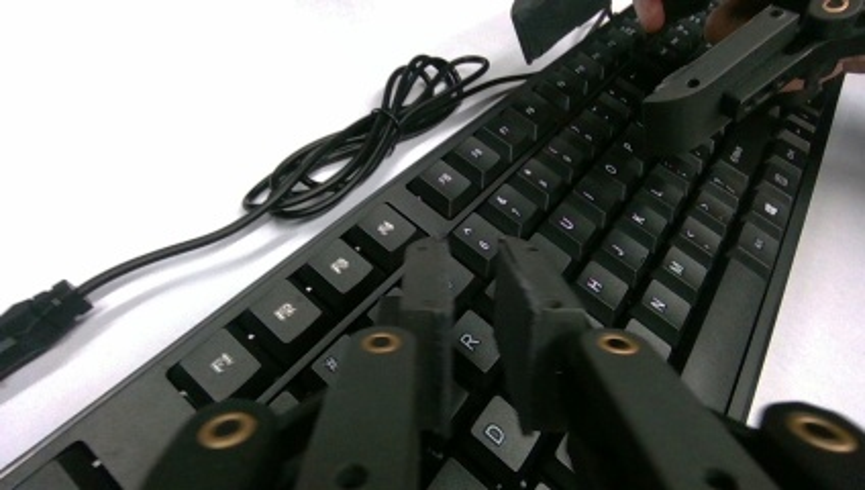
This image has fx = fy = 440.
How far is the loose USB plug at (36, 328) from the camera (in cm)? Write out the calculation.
Physical size ~ 1.3 cm
Edges: (20, 303), (49, 347)
Size in pixels = sqrt((49 - 20)**2 + (347 - 303)**2) = 53 px
Depth = focal length * physical size / size in pixels = 440 * 1.3 / 53 = 10.8 cm
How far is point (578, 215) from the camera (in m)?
0.153
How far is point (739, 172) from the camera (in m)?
0.187
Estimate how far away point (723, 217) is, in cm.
16.7
